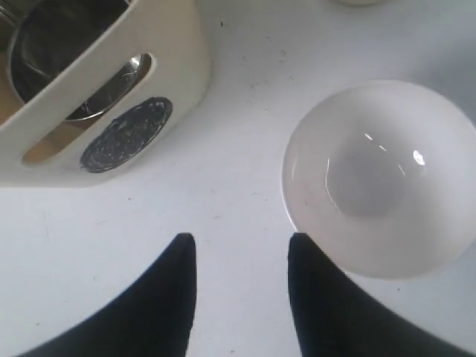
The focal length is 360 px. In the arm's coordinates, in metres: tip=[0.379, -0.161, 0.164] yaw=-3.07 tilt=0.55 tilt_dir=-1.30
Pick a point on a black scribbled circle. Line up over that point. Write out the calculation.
Black scribbled circle: at (131, 132)
Spot straight below the gripper: (263, 242)
Offset right in the image ≈ -0.075 m
Offset up in the image ≈ 0.068 m
Image right, in the arm's axes = (cos(yaw), sin(yaw)) = (cos(-3.07), sin(-3.07)) = (-0.997, -0.072)
Image up, in the arm's axes = (-sin(yaw), cos(yaw)) = (0.072, -0.997)
Move = offset right × image right + offset up × image up = -0.075 × (-0.997, -0.072) + 0.068 × (0.072, -0.997) = (0.080, -0.062) m
Target = tip + move = (0.379, -0.161) + (0.080, -0.062) = (0.459, -0.223) m
Distance to move = √(0.080² + (-0.062)²) = 0.101 m
Already lined up (within 0.02 m)? 0.101 ≥ 0.02, so no
